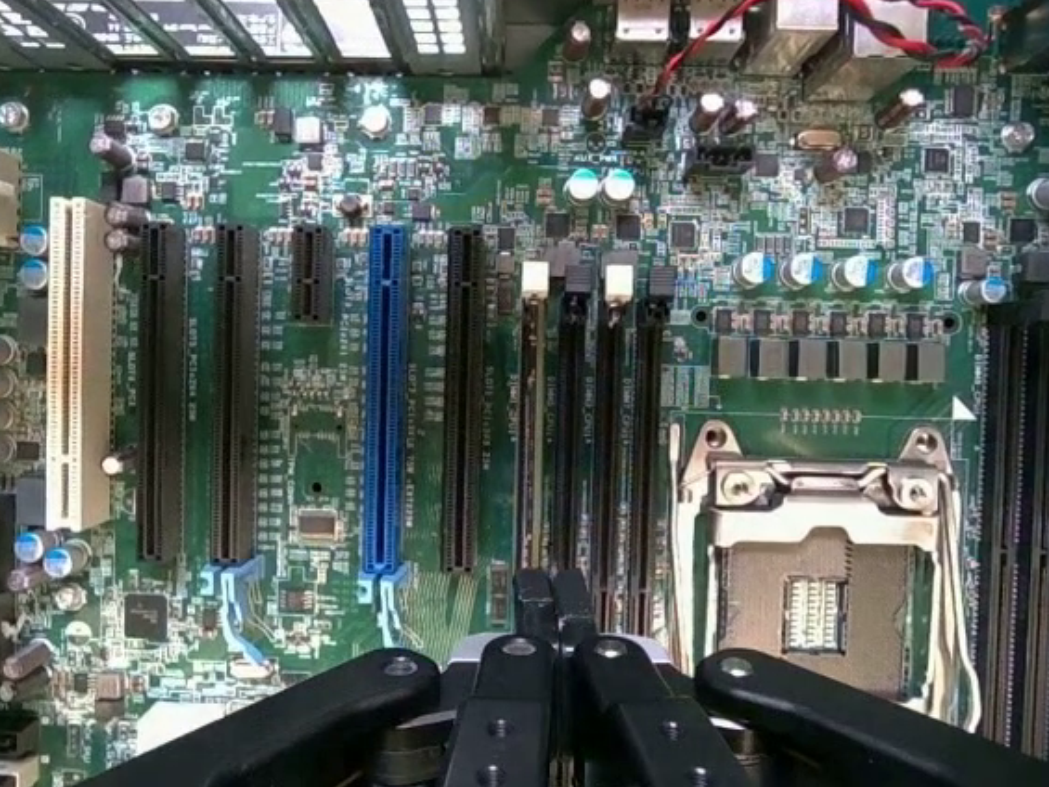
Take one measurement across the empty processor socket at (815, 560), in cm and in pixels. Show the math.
Physical span ~ 6.0 cm
Edge pixels: (707, 558), (930, 564)
Span in pixels = sqrt((930 - 707)**2 + (564 - 558)**2) = 223 px
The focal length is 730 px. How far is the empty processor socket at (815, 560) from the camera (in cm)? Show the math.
Depth = focal length * physical span / span in pixels = 730 * 6.0 / 223 = 19.6 cm
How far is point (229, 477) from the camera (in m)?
0.192
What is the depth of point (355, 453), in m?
0.199
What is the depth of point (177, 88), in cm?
19.8
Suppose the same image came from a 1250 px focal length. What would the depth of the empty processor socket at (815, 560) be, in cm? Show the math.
Depth = focal length * physical span / span in pixels = 1250 * 6.0 / 223 = 33.6 cm
